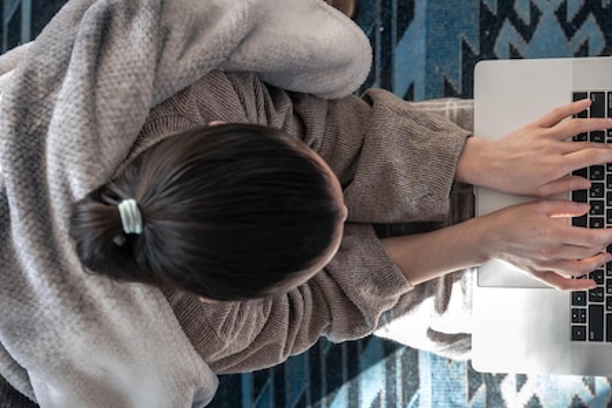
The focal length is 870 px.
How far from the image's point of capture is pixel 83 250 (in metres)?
0.72

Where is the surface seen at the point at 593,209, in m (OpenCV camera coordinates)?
(0.34, 0.01, 1.01)

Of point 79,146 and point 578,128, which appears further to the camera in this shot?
point 578,128

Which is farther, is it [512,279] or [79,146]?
[512,279]

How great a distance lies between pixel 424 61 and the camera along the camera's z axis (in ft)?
4.90

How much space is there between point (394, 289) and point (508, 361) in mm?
184

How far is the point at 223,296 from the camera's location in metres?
0.74

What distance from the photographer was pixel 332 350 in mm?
1488

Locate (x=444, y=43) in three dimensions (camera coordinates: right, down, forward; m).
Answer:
(0.24, -0.28, 1.49)

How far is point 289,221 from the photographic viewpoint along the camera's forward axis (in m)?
0.72

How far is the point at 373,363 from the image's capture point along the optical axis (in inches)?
58.1

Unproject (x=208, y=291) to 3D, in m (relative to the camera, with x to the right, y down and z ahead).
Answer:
(-0.08, 0.07, 0.73)

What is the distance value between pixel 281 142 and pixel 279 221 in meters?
0.07

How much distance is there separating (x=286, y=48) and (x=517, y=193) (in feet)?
1.07

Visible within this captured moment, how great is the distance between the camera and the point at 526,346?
3.42 ft

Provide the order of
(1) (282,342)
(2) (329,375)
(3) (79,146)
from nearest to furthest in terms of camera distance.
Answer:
(3) (79,146) → (1) (282,342) → (2) (329,375)

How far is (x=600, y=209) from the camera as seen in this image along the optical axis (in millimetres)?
1007

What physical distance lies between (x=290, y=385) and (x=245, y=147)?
0.87 meters

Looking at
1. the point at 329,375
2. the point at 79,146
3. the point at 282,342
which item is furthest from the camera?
the point at 329,375

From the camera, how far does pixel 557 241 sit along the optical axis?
96cm

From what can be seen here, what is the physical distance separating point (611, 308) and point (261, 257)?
1.66 ft

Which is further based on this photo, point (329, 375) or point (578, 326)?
point (329, 375)

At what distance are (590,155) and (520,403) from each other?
23.8 inches
